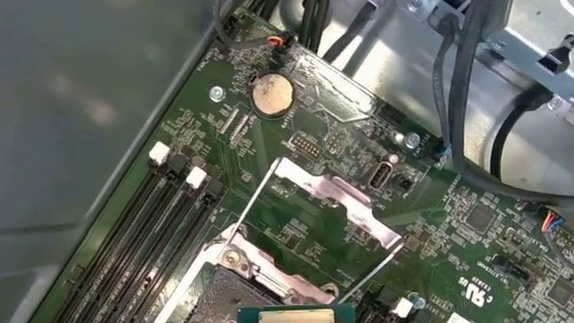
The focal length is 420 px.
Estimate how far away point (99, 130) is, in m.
0.16
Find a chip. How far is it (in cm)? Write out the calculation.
Position in the image: (480, 218)
Opposite edges: (473, 228), (488, 206)
Apparent span = √((488 - 473)² + (228 - 206)²) = 27 px
True span ≈ 1.4 cm
Depth = focal length · true span / apparent span = 420 · 1.4 / 27 = 21.8 cm
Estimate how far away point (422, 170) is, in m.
0.21
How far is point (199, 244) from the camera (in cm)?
20.7
